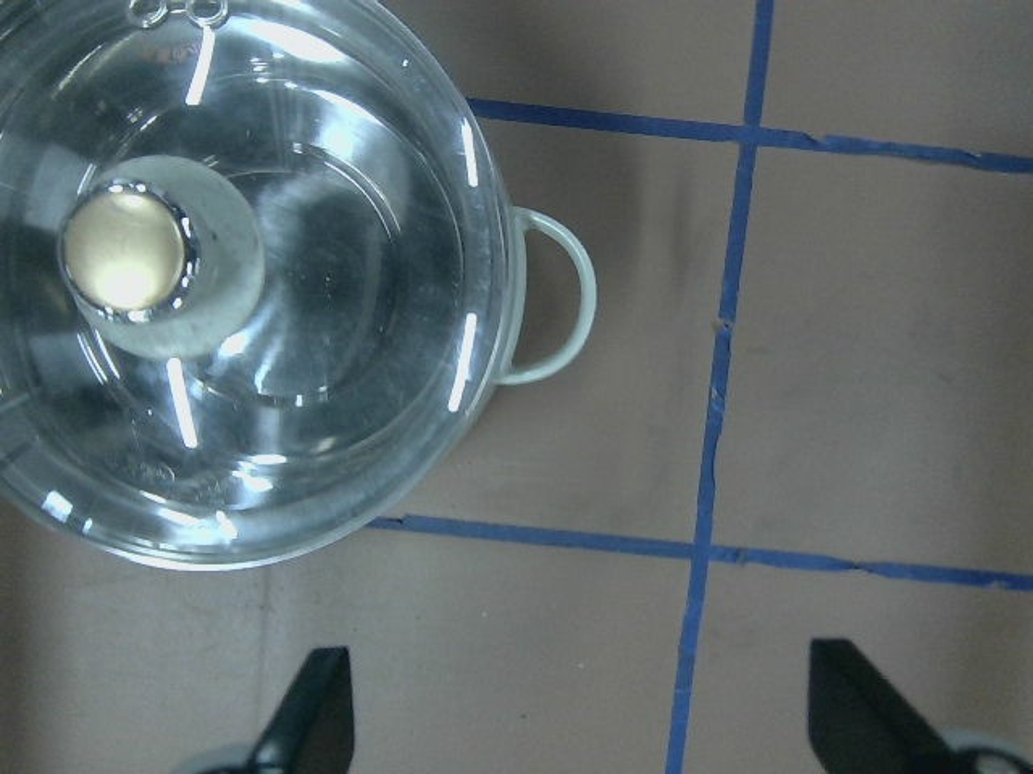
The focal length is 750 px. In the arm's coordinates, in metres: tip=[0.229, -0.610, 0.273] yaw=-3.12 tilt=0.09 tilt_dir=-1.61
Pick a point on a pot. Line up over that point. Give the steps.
Pot: at (191, 278)
Where the gripper would land: (540, 479)
Error right in the image ~ -0.112 m
Error up in the image ~ 0.093 m
Image right, in the arm's axes = (cos(yaw), sin(yaw)) = (cos(-3.12), sin(-3.12)) = (-1.000, -0.022)
Image up, in the arm's axes = (-sin(yaw), cos(yaw)) = (0.022, -1.000)
Move = error right * image right + error up * image up = -0.112 * (-1.000, -0.022) + 0.093 * (0.022, -1.000) = (0.114, -0.091) m
New position = tip + move = (0.229, -0.610) + (0.114, -0.091) = (0.343, -0.701) m
Distance to move = sqrt(0.114**2 + (-0.091)**2) = 0.146 m
Lined up before the move (within 0.02 m)? 0.146 >= 0.02, so no
